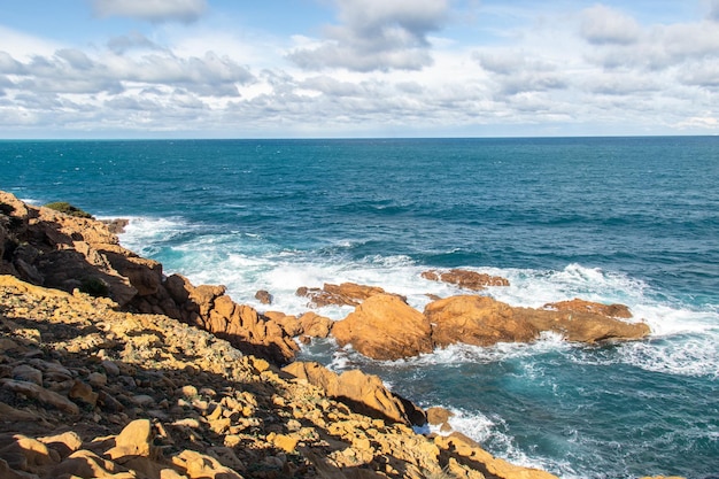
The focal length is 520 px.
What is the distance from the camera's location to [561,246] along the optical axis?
2302 inches

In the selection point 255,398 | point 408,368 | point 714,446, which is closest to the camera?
point 255,398

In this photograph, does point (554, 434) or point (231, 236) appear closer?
point (554, 434)

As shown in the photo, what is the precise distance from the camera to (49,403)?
10.2 meters

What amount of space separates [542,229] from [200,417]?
205 feet

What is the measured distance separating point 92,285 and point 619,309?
34.0 m

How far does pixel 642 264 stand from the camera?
51.2m

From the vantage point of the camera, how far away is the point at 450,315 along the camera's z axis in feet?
117

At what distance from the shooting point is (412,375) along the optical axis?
30.9m

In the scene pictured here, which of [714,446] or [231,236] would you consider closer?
[714,446]

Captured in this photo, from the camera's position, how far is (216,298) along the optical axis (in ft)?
113

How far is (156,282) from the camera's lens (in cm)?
3145

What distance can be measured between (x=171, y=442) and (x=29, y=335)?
22.6ft

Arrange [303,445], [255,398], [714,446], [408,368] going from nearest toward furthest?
1. [303,445]
2. [255,398]
3. [714,446]
4. [408,368]

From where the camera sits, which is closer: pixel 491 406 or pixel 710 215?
pixel 491 406

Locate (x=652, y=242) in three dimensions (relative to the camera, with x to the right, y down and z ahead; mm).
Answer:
(33506, 393, 59156)

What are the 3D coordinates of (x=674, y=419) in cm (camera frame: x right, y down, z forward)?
(1619, 926, 2661)

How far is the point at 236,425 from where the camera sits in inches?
479

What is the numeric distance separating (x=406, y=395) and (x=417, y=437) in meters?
12.8

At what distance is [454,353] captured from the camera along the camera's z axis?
33.5 meters

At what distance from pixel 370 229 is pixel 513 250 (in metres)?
19.4

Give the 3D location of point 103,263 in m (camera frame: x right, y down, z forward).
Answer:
(-14.03, 1.32, 28.45)

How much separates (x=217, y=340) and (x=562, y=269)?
127 feet
